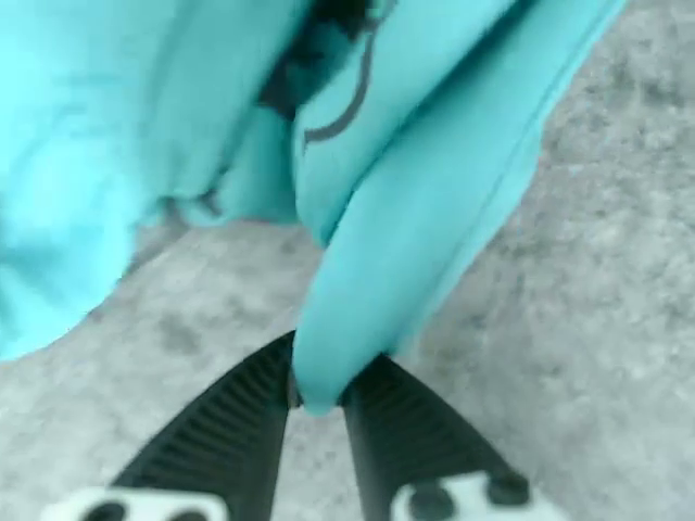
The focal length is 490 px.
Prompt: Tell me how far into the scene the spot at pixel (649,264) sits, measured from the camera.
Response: 7.0 inches

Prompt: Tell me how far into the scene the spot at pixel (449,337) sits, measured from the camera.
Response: 7.2 inches

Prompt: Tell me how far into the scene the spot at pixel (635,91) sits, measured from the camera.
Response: 6.7 inches

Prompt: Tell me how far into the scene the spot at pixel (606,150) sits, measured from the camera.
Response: 6.9 inches

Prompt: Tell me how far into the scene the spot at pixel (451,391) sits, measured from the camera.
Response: 7.5 inches

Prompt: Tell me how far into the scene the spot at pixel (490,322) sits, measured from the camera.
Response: 7.1 inches

